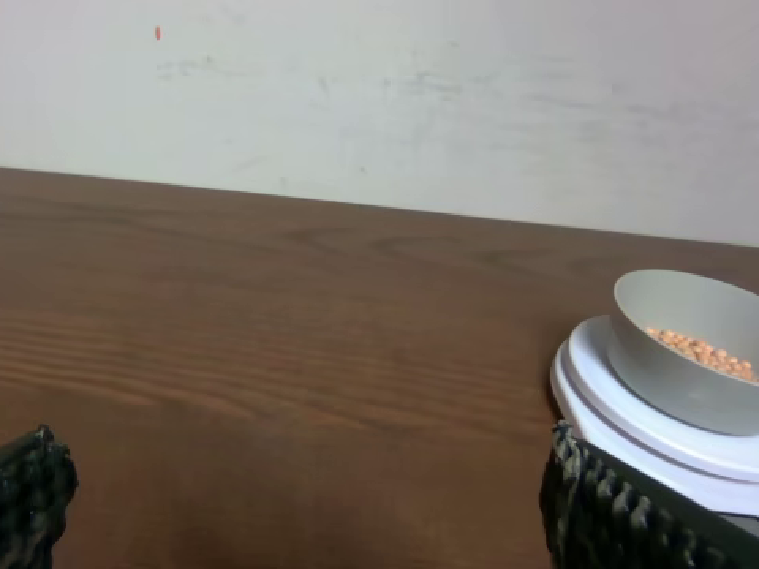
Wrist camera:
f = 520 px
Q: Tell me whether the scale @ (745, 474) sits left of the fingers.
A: No.
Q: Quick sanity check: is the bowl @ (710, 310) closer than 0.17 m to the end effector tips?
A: No.
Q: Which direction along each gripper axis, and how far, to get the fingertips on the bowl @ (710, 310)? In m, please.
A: Right: 0.269 m; down: 0.094 m; forward: 0.231 m.
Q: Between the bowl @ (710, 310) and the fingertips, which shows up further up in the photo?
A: The bowl @ (710, 310).
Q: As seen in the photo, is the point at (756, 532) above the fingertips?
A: No.
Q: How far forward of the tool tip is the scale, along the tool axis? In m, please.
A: Approx. 0.131 m.
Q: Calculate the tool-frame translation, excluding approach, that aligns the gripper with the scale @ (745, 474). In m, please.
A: Right: 0.234 m; down: 0.140 m.
